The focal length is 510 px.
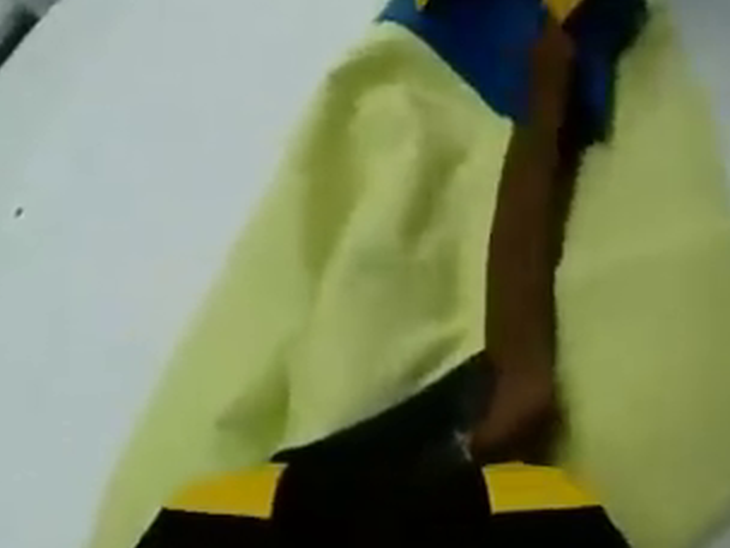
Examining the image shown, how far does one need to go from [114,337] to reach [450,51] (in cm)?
19.4

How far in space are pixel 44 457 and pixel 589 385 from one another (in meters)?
0.234

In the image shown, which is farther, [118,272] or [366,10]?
[366,10]

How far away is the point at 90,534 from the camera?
0.169 m

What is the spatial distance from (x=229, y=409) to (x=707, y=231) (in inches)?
6.43

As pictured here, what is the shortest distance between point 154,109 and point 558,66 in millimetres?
262

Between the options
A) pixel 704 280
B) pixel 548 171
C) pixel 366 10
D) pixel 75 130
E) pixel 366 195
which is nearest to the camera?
pixel 704 280

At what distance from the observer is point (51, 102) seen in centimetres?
43.7

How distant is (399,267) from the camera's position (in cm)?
16.1

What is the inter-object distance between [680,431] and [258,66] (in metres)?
0.281

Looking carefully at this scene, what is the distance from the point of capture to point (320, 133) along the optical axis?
19.2 cm

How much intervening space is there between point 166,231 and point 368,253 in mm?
123

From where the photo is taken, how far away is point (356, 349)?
0.150 m

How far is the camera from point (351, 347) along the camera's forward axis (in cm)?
15.1

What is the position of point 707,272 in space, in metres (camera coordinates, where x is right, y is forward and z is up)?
(0.101, 0.127, -0.002)

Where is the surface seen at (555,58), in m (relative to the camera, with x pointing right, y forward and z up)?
(0.069, 0.164, 0.077)

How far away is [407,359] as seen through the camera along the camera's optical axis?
0.476 feet

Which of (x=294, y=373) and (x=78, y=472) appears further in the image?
(x=78, y=472)

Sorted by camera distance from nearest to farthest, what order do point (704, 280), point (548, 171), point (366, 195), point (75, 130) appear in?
1. point (704, 280)
2. point (548, 171)
3. point (366, 195)
4. point (75, 130)

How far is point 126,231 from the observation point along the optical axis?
0.828 ft

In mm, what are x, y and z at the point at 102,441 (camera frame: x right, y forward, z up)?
(-112, 190, -73)

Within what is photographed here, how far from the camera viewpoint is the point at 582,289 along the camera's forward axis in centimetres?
14.2

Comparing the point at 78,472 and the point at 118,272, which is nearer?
the point at 78,472
